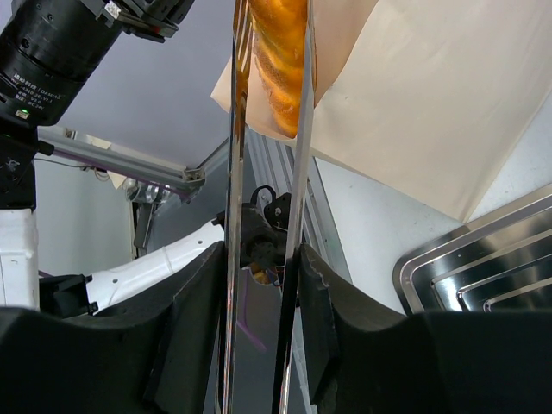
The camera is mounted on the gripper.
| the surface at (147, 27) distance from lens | 9.2 inches |
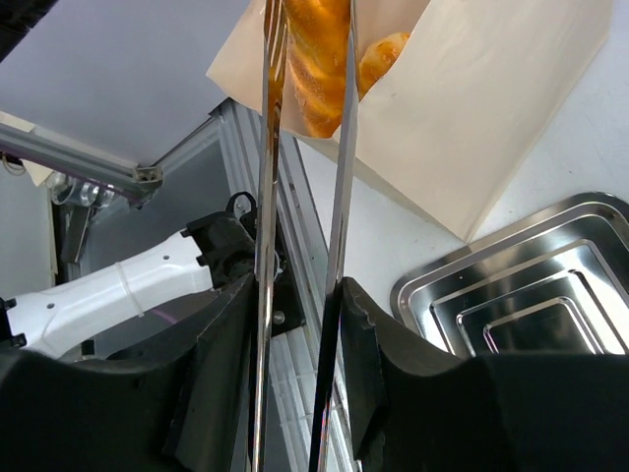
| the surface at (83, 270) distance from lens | 33.7 inches |
